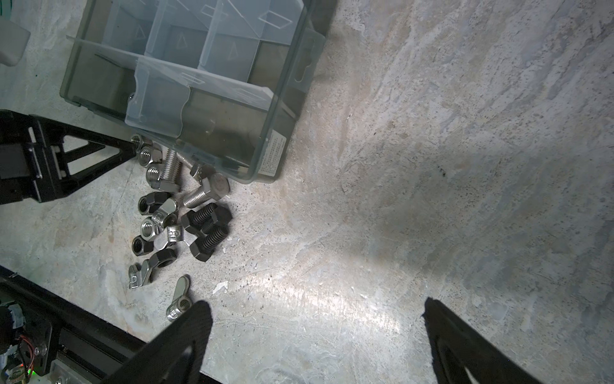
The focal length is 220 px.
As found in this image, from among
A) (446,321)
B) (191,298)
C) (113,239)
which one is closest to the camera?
(446,321)

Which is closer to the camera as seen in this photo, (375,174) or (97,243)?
(375,174)

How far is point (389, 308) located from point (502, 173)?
124 millimetres

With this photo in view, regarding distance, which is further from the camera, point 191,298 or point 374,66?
point 191,298

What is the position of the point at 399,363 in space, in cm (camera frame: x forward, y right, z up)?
(16.4, 6.4, -12.4)

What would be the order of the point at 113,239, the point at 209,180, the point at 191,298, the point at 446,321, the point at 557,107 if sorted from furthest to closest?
the point at 113,239
the point at 191,298
the point at 209,180
the point at 557,107
the point at 446,321

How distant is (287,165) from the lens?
20.8 centimetres

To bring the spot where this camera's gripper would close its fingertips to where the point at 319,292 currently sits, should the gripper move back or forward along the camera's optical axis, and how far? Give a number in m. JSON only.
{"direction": "forward", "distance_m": 0.094}

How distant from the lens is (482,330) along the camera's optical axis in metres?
0.150

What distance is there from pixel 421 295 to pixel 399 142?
11.2 centimetres

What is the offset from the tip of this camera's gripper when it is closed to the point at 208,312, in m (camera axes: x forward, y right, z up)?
(0.000, -0.045, 0.000)

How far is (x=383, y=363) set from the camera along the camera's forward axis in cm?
16.8

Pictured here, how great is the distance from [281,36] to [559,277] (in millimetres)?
276

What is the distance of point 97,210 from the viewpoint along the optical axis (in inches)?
11.76

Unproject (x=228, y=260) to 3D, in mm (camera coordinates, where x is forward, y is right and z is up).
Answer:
(222, -88, -68)

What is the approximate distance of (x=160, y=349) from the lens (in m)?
0.066

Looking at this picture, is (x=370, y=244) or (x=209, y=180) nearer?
(x=370, y=244)

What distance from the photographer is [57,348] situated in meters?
0.298

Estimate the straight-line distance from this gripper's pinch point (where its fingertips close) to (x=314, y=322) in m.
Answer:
0.110

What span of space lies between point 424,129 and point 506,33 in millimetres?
85

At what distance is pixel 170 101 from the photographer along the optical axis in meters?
0.233

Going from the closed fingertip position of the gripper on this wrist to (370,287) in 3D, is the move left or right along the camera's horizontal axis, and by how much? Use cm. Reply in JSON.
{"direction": "right", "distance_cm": 4.6}

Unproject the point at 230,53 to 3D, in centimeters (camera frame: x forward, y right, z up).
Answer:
(19.8, -7.7, 11.6)

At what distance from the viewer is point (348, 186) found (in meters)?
0.188

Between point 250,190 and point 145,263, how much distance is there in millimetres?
146

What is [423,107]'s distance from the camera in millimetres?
173

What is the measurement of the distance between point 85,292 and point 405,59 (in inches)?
18.30
